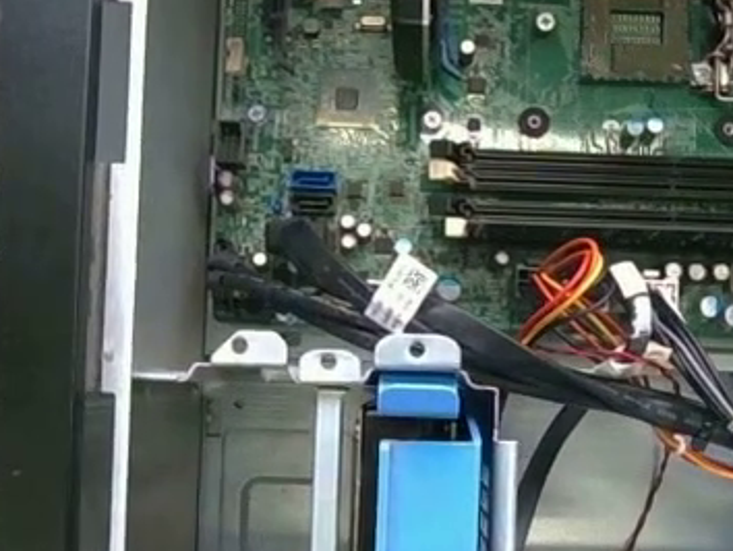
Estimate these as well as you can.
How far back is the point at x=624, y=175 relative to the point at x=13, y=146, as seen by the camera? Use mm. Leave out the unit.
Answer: 145
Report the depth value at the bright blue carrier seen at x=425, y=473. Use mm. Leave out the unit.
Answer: 165
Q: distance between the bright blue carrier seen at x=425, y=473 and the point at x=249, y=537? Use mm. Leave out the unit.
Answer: 172
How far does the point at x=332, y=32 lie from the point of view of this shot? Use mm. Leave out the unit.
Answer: 325
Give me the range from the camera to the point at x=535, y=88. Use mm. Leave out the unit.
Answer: 319
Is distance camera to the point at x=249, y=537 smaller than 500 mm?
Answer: yes
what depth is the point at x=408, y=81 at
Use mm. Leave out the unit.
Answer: 320
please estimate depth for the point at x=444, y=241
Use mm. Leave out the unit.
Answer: 311
